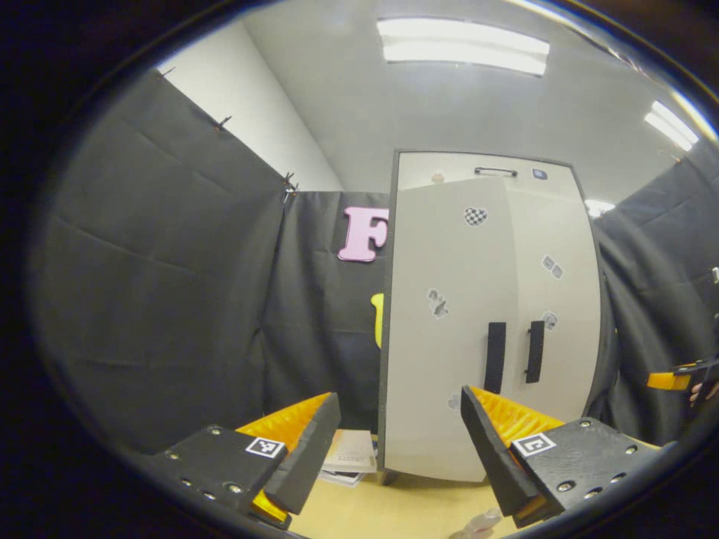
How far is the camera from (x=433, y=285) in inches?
19.98

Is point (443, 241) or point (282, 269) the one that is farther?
point (282, 269)

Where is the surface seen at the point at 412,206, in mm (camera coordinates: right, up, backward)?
(134, 189, -594)

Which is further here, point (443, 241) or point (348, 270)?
point (348, 270)

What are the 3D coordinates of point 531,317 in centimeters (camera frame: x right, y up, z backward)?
(40.3, -13.0, -45.1)

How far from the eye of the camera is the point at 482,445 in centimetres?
7.5

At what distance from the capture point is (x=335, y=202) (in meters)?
1.305

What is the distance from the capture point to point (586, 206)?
43.6 cm

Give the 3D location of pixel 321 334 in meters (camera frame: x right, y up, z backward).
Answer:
(-0.191, -0.355, -1.119)

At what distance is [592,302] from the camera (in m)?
0.398

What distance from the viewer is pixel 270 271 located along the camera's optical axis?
1265 millimetres

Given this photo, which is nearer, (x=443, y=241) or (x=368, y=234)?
(x=443, y=241)

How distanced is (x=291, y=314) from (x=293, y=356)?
0.246 metres

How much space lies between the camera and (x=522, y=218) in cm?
49.6

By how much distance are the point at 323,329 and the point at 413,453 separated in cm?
78.2

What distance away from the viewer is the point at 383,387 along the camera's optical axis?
20.62 inches

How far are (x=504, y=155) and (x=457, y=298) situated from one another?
518mm

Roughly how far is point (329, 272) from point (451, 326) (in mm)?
820

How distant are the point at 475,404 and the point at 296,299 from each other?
1.150 metres

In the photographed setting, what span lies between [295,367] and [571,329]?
1.185 m

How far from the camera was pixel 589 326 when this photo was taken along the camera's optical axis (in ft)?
1.276
